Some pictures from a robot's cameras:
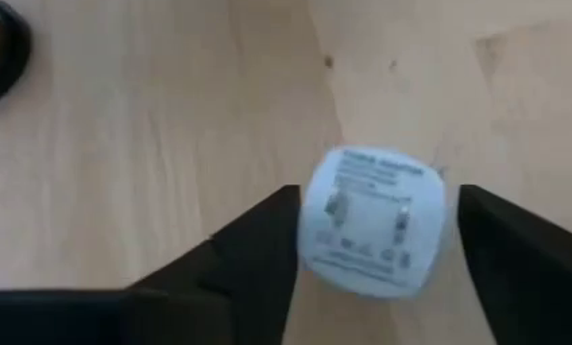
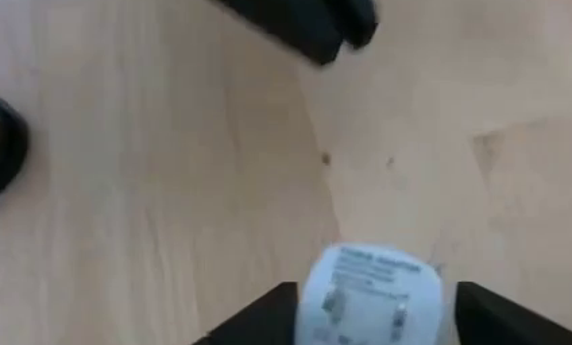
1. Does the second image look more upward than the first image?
yes
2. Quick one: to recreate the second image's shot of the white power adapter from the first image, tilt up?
yes
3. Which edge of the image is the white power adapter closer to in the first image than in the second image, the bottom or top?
top
